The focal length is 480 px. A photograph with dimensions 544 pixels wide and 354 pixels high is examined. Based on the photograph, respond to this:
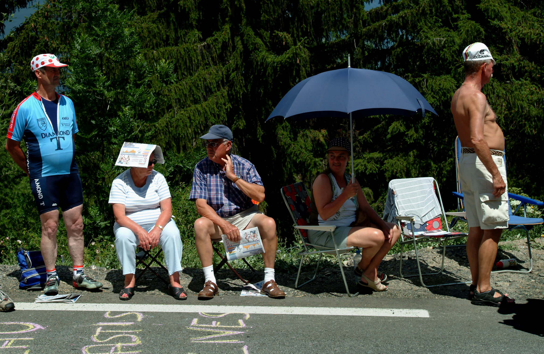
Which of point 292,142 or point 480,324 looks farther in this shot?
point 292,142

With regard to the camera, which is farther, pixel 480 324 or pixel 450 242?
pixel 450 242

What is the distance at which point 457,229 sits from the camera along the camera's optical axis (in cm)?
741

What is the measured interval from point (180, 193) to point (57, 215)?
16.0 feet

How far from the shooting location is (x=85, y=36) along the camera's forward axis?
7.42m

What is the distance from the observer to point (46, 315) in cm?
366

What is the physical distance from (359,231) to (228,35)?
7031 mm

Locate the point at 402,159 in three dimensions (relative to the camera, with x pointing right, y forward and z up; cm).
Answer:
(306, 1117, 42)

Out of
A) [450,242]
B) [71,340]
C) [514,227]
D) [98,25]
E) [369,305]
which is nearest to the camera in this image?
[71,340]

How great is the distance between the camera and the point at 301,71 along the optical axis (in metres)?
9.67

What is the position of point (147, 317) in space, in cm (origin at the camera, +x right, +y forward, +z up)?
(-94, 359, -106)

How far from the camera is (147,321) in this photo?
3484mm

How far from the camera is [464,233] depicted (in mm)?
4715

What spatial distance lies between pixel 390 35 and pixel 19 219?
8.72 metres

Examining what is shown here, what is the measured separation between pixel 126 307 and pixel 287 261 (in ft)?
6.92

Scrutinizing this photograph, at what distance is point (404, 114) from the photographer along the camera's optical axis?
4.69 m

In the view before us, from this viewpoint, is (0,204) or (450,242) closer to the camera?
(450,242)

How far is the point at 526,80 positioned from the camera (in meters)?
10.9

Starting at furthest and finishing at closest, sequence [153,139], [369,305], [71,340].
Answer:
[153,139] > [369,305] > [71,340]

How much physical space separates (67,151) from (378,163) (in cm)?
833

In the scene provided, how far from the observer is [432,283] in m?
4.60

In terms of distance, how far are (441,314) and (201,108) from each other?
703cm

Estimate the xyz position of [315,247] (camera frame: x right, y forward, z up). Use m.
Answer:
(0.41, 4.48, -0.67)
